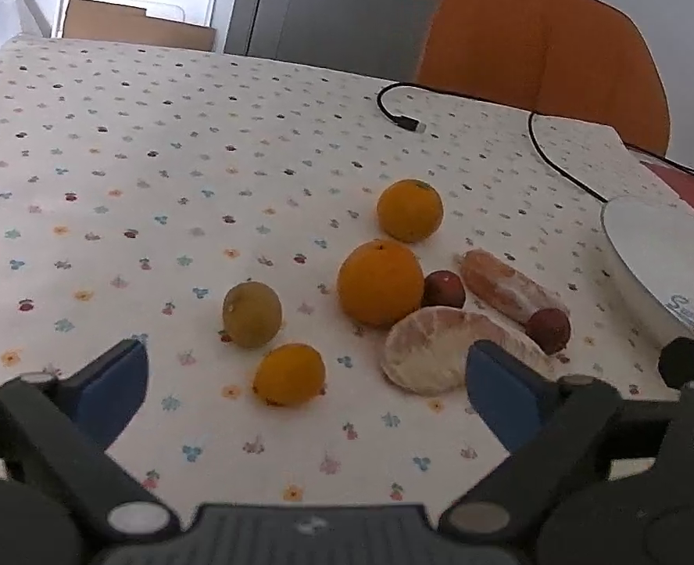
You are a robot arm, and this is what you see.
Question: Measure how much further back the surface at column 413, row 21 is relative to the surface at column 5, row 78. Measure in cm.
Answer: 134.1 centimetres

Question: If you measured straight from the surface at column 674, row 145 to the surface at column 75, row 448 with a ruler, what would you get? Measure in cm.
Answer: 137.4 centimetres

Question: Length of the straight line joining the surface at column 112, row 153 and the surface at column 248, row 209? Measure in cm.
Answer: 9.6 centimetres

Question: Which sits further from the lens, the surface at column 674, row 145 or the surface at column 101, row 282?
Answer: The surface at column 674, row 145

